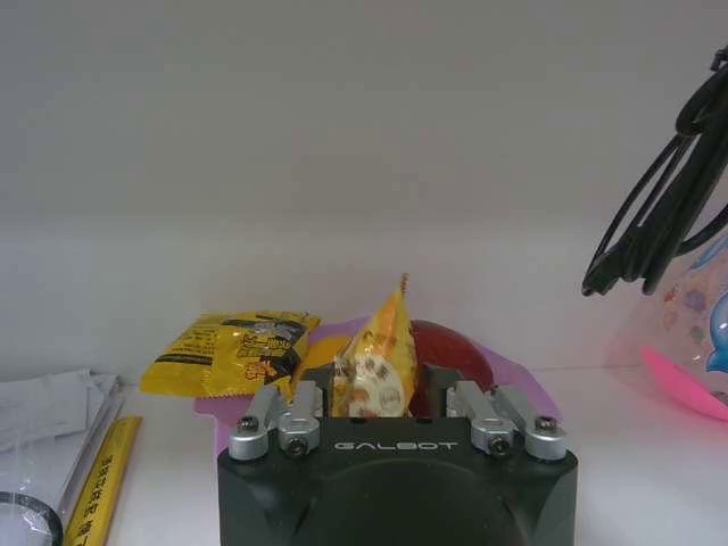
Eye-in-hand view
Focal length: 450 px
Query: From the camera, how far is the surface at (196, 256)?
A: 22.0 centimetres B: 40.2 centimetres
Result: B
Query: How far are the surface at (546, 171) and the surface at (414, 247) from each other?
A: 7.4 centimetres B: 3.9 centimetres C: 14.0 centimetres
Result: C
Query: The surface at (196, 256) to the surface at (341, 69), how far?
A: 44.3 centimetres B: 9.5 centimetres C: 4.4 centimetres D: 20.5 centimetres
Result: D
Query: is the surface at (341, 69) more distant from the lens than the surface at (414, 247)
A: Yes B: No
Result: B
